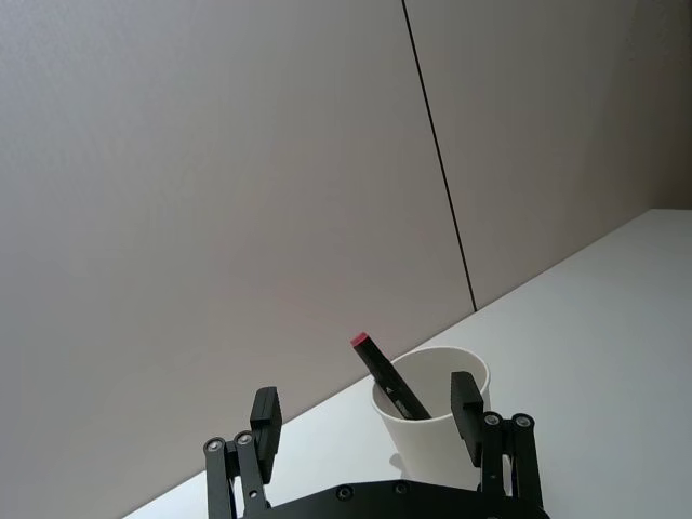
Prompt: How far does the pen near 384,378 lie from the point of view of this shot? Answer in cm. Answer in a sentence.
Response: The distance between the lens and the pen near 384,378 is 32.1 cm.

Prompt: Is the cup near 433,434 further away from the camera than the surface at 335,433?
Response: No.

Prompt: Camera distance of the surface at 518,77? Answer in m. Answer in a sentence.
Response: Relative to the camera, the surface at 518,77 sits at a depth of 0.577 m.

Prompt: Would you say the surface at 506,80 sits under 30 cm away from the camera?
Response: No.

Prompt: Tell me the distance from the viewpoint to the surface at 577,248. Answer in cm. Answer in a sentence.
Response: The surface at 577,248 has a depth from the camera of 68.4 cm.

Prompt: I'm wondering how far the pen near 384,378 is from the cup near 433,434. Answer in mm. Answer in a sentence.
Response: A straight line from the cup near 433,434 to the pen near 384,378 would be 58 mm long.

